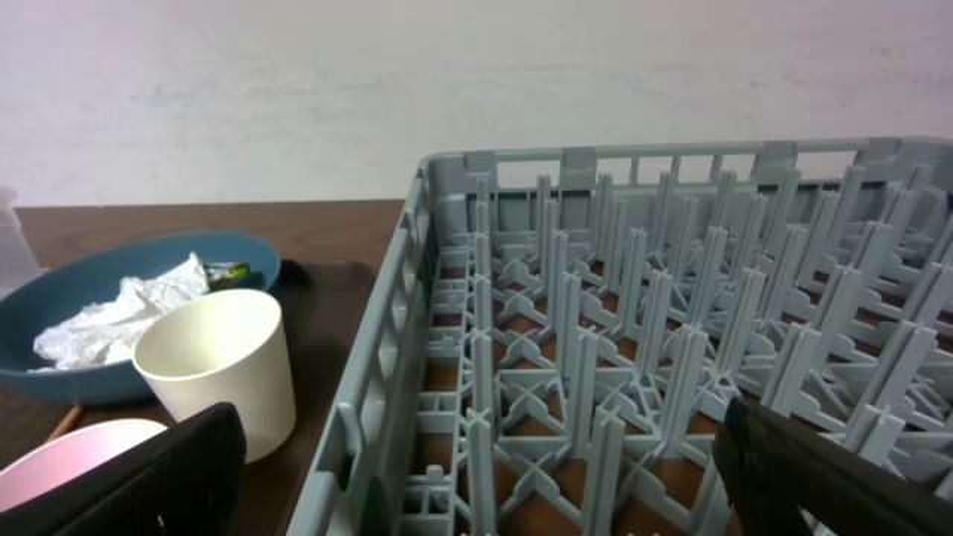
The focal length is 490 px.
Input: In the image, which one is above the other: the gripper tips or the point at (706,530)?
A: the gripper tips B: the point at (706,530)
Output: A
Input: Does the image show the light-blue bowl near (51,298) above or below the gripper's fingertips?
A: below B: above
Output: B
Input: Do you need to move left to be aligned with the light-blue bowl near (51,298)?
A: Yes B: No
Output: A
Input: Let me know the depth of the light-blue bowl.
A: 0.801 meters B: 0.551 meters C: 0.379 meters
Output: C
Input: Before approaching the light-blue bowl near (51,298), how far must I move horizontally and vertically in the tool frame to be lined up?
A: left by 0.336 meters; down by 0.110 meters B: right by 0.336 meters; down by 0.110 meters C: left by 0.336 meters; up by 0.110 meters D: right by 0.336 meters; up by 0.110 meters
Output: A
